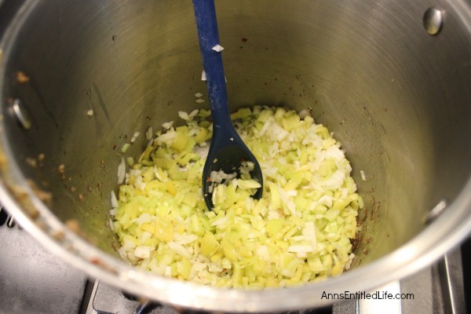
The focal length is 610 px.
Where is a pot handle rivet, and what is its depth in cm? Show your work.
Location: (21, 114)
Endpoints: (14, 100), (28, 129)
Apparent size = sqrt((28 - 14)**2 + (129 - 100)**2) = 32 px
Real size ~ 1.7 cm
Depth = focal length * real size / apparent size = 610 * 1.7 / 32 = 32.4 cm
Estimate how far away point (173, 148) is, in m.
0.466
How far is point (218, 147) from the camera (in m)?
0.431
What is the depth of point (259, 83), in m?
0.467
